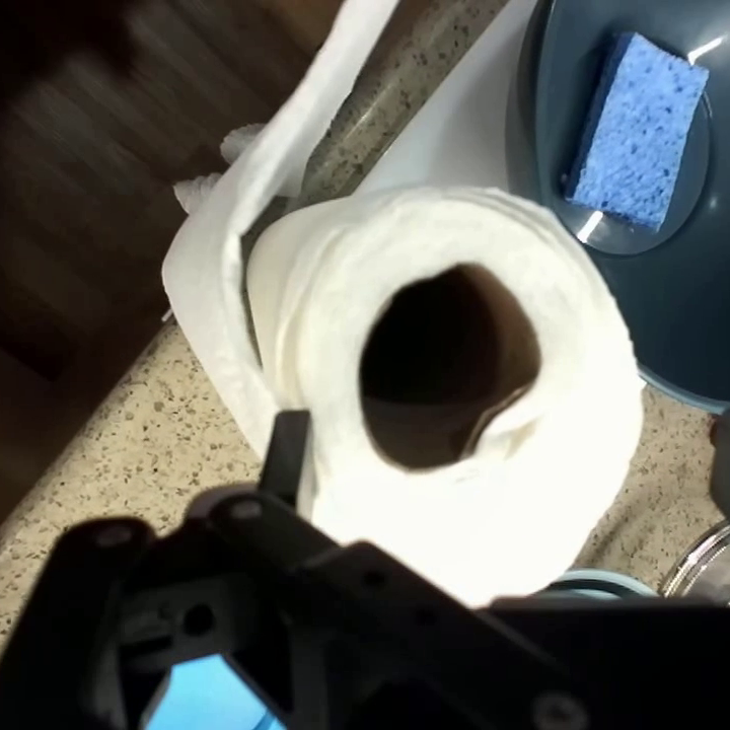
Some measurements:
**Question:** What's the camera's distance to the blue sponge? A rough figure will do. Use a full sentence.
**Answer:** The camera's distance to the blue sponge comes out to 46 cm.

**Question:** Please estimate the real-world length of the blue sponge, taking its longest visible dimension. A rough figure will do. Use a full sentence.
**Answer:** Measured end to end, the blue sponge is approximately 10 cm.

